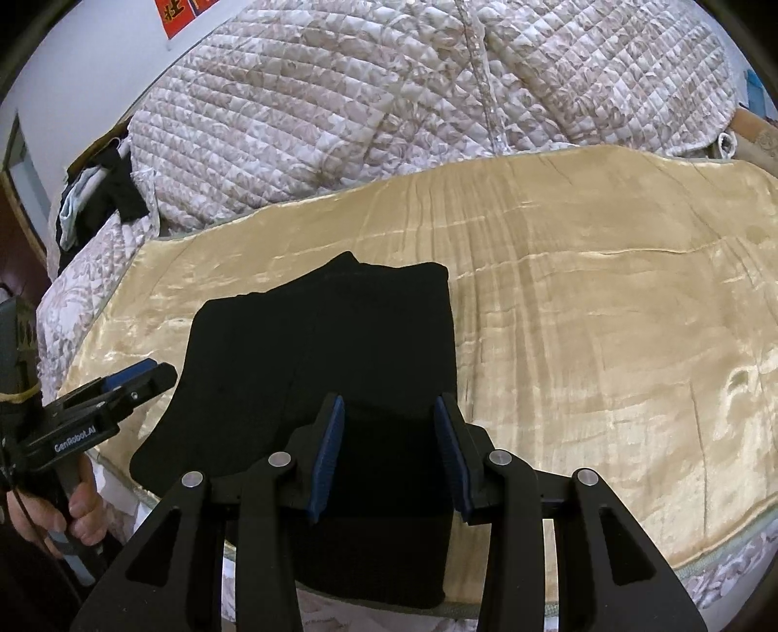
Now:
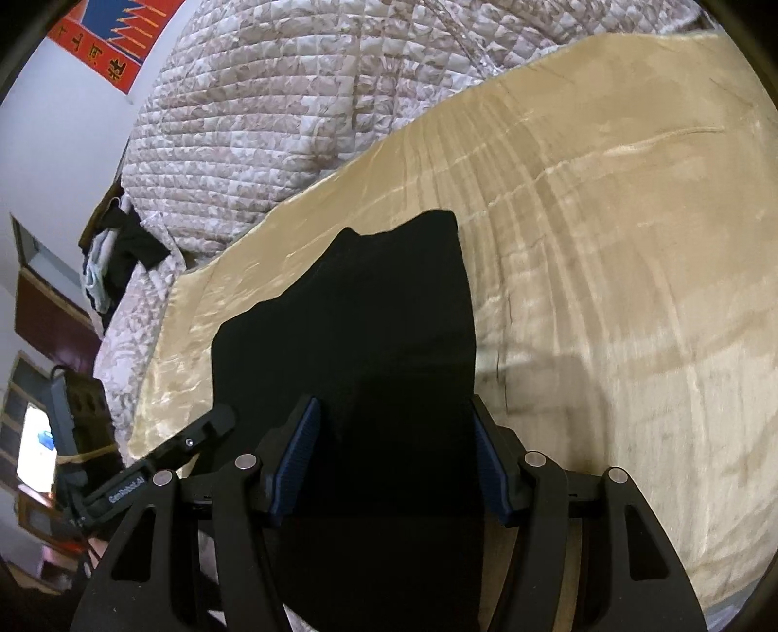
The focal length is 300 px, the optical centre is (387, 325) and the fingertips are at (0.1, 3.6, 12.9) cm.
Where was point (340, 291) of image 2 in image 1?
[340, 303]
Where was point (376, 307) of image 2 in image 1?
[371, 325]
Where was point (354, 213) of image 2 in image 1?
[352, 238]
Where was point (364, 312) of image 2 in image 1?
[360, 327]
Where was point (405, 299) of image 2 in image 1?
[398, 325]
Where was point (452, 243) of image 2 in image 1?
[444, 293]
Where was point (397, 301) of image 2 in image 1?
[391, 324]
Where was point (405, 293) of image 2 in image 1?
[398, 320]
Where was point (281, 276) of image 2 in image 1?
[266, 274]
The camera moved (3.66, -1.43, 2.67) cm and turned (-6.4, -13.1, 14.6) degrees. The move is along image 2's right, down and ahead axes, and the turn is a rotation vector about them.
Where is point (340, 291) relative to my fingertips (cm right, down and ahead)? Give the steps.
In image 1: (340, 303)
Lens distortion: small
Corrected for the turn = (340, 303) rotated by (6.4, 13.1, -14.6) degrees = (400, 273)
Parallax in x = 400 - 340 = 60 px
Pixels from centre = 400 - 387 = 13 px
Depth = (focal length * move right - pixels from centre * move ahead) / parallax = (300 * 3.66 - 13 * 2.67) / 60 = (1098 - 34.71) / 60 = 1063.29 / 60 = 17.7 cm
Right of the camera = (x - centre x) * depth / focal length = (340 - 387) * 17.7 / 300 = -2.8 cm
Down from the camera = (y - centre y) * depth / focal length = (291 - 325) * 17.7 / 300 = -2.0 cm
Offset = (right, down, depth) - fingertips = (-2.8, -2.0, 17.7) - (0.1, 3.6, 12.9) = (-2.9, -5.6, 4.8) cm
Between the fingers? no
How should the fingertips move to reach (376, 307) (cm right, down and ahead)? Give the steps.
In image 1: (371, 325)
Lens distortion: small
Corrected for the turn = (371, 325) rotated by (6.4, 13.1, -14.6) degrees = (436, 287)
Parallax in x = 436 - 376 = 60 px
Pixels from centre = 436 - 387 = 49 px
Depth = (focal length * move right - pixels from centre * move ahead) / parallax = (300 * 3.66 - 49 * 2.67) / 60 = (1098 - 130.83) / 60 = 967.17 / 60 = 16.1 cm
Right of the camera = (x - centre x) * depth / focal length = (376 - 387) * 16.1 / 300 = -0.6 cm
Down from the camera = (y - centre y) * depth / focal length = (307 - 325) * 16.1 / 300 = -1.0 cm
Offset = (right, down, depth) - fingertips = (-0.6, -1.0, 16.1) - (0.1, 3.6, 12.9) = (-0.7, -4.6, 3.2) cm
Between the fingers? no
